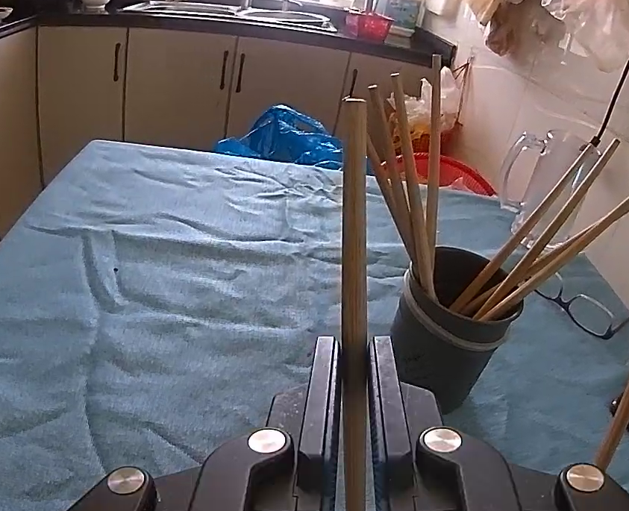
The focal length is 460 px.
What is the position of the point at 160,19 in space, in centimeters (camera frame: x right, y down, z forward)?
(-50.6, -73.5, 126.0)

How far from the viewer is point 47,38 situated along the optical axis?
4.040ft

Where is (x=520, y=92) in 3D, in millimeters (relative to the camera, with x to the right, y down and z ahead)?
(491, -392, 973)

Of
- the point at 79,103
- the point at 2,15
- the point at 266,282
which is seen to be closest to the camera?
the point at 266,282

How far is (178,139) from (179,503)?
1547 millimetres

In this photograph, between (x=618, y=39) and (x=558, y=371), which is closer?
(x=558, y=371)

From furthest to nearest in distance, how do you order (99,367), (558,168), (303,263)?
(558,168)
(303,263)
(99,367)

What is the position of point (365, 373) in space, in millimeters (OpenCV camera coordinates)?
(13, 31, 117)

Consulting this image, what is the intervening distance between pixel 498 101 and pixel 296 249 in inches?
34.93

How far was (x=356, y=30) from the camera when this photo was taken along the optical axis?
1.434 metres

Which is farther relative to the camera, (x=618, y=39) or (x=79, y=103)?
(x=79, y=103)

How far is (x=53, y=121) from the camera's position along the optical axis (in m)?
1.405

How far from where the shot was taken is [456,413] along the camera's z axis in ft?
1.049

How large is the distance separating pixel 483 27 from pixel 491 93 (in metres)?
0.199

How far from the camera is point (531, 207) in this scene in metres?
0.549

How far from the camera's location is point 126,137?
147.1 centimetres

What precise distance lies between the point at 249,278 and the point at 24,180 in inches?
55.93

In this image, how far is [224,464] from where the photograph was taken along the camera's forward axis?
7.6 cm

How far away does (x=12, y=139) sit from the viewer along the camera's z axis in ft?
4.077

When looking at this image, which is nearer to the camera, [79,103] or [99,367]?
[99,367]

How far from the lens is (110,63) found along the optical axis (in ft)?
4.314

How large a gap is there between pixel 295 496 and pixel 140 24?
4.995ft

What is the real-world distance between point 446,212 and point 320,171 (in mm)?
180
